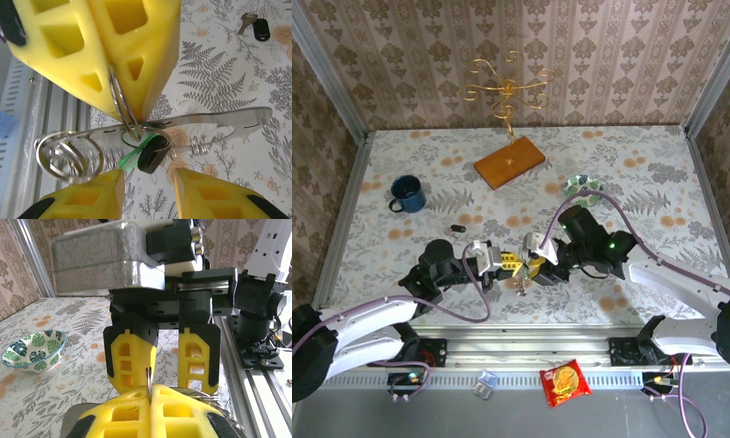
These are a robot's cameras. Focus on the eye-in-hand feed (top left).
Prompt: What's the camera depth reading for pixel (108, 199), in cm? Just the number.
Response: 6.4

Prompt: Looking at this photo, what's the depth of pixel (187, 209), in cm? Just the number.
Response: 6.8

Prompt: Compared with pixel (233, 33), is pixel (135, 201) closer to the camera? Write 1 for yes and 0 for no.
Response: 1

Prompt: Is pixel (10, 192) in front of pixel (171, 67), as seen from the camera? Write 1 for yes and 0 for no.
Response: 0

Prompt: What's the 3D distance pixel (233, 33) to pixel (171, 67), in cm? Just the number.
Response: 29.1

Prompt: Has pixel (235, 30) got more than 60 centimeters of space between it and the camera? Write 1 for yes and 0 for no.
Response: 0

Prompt: Find the distance between pixel (135, 201) and pixel (235, 30). Give it in cm. Just the number.
Response: 30.6

